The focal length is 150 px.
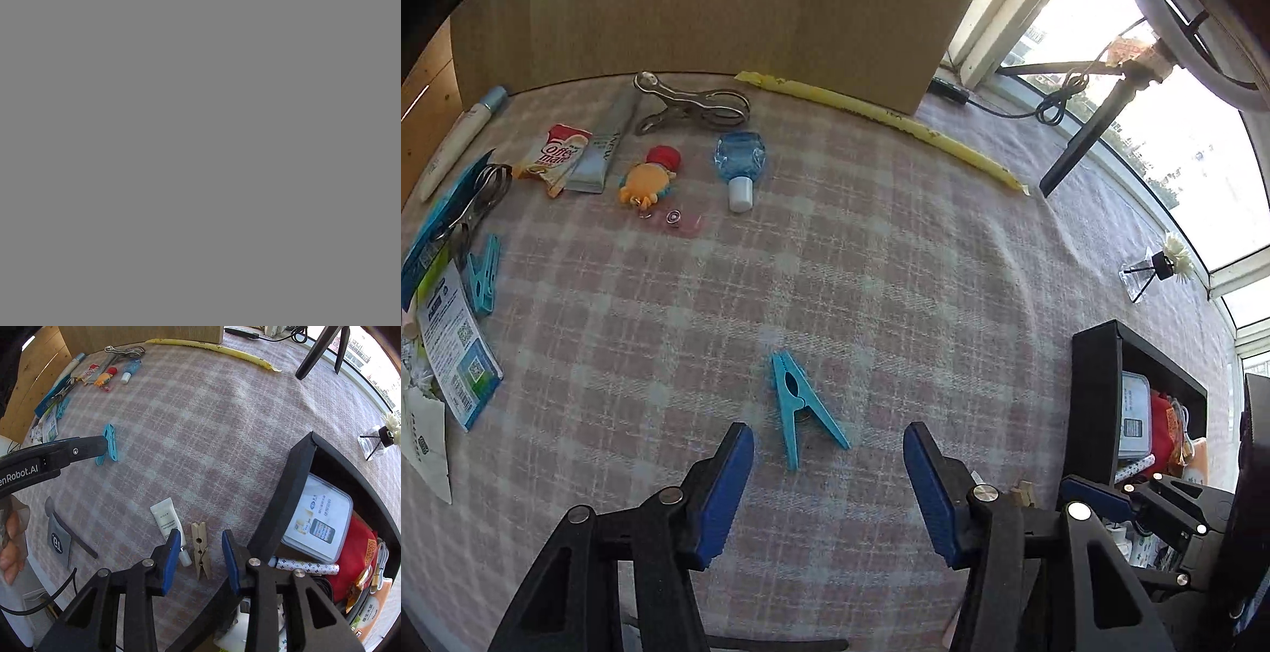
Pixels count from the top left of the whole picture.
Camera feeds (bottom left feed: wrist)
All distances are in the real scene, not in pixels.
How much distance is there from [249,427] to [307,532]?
117mm

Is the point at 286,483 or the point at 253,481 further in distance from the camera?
the point at 253,481

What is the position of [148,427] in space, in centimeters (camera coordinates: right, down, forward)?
(-6.1, -7.6, 15.9)

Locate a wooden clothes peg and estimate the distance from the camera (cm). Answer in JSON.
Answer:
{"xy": [200, 549], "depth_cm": 13.1}

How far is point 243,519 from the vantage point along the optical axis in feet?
0.459

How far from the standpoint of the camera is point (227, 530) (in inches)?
4.36

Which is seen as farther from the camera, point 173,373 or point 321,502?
point 173,373

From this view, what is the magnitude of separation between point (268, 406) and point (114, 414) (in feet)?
0.654

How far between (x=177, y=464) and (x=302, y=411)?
6.59 inches

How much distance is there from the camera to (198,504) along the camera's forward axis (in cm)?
14.5

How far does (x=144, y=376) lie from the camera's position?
17.1cm

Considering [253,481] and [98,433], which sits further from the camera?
[98,433]

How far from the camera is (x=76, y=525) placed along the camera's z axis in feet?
0.521

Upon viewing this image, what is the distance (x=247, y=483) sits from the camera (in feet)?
0.468

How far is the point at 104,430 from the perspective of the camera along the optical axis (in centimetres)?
15.5

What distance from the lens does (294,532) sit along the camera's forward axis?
104 mm

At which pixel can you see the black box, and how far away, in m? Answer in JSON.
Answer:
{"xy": [296, 486], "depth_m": 0.096}

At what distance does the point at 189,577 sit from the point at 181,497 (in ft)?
0.267

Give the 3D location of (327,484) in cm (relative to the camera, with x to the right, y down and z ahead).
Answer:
(11.3, -0.8, 10.5)
